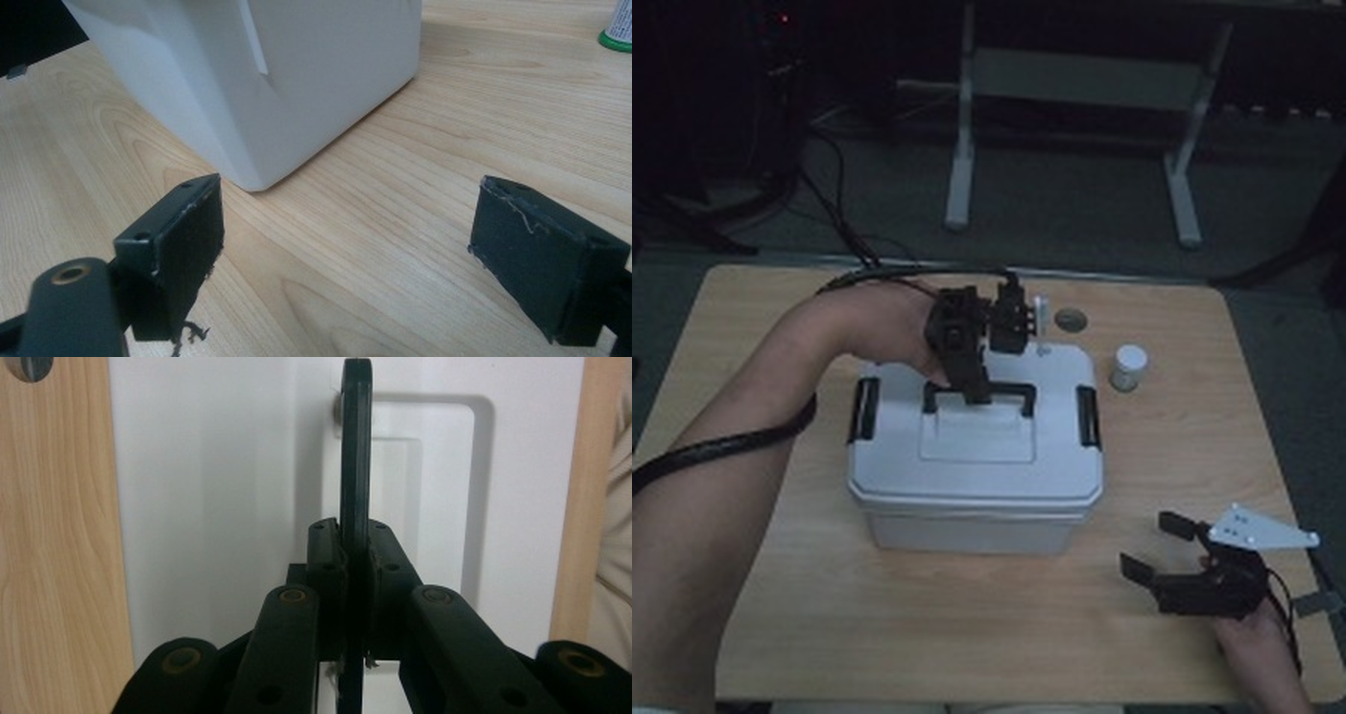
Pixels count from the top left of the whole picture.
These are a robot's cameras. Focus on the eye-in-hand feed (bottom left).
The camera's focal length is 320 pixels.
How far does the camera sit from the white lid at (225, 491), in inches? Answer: Roughly 11.8 inches from the viewpoint.
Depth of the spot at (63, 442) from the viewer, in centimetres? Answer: 30.8 centimetres, roughly.
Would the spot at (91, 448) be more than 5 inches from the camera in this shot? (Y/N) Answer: Y
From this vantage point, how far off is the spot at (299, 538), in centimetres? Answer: Roughly 30.2 centimetres from the viewpoint.
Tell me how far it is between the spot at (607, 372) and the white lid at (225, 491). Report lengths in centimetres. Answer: Estimated: 33.7 centimetres.
